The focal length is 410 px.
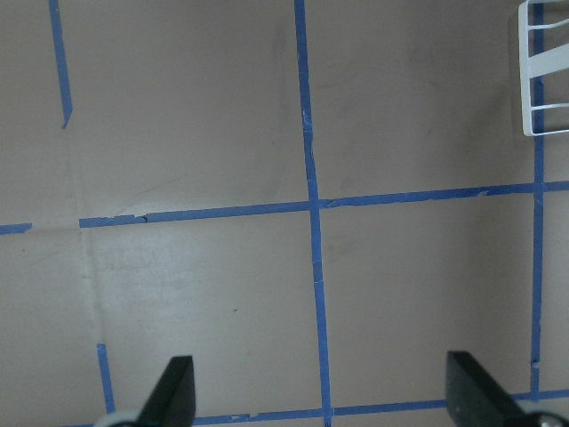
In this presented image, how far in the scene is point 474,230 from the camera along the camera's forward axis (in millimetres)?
441

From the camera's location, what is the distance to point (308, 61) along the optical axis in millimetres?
415

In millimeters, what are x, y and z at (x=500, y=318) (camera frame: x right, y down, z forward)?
(237, 116, 456)

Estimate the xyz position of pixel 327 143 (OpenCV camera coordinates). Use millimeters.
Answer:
(43, -72, 427)

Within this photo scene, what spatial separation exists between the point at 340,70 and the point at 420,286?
244 millimetres

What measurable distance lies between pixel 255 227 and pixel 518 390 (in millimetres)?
353

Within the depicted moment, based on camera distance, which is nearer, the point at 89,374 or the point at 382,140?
the point at 382,140

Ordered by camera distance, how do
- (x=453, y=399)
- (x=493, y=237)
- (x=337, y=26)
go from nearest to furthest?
(x=453, y=399) < (x=337, y=26) < (x=493, y=237)

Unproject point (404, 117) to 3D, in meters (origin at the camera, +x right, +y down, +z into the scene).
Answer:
(0.121, -0.098, 0.423)

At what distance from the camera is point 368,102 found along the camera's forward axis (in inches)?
16.58

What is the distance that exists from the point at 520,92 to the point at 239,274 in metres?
0.347

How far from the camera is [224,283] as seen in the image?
449 millimetres

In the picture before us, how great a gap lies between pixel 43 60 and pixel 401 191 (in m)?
0.389

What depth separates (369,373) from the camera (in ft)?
1.526

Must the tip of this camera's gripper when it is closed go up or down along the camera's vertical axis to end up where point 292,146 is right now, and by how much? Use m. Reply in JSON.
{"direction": "up", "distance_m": 0.127}

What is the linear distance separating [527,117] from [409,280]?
8.06 inches

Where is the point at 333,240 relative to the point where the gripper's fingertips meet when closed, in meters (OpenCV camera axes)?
(0.039, -0.029, 0.282)

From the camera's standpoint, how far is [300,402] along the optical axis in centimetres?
47.1

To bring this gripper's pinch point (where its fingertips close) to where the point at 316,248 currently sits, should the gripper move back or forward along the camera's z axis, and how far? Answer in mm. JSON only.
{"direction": "forward", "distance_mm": 284}

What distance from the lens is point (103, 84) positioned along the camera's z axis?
41.8 cm

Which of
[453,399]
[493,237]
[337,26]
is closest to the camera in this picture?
[453,399]

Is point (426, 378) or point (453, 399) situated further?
point (426, 378)

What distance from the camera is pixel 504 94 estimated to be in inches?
16.52

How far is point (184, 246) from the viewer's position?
0.443 meters

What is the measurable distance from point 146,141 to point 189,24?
12.5cm

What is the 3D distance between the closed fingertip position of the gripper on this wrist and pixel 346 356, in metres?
0.324

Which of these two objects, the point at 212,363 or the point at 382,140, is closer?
the point at 382,140
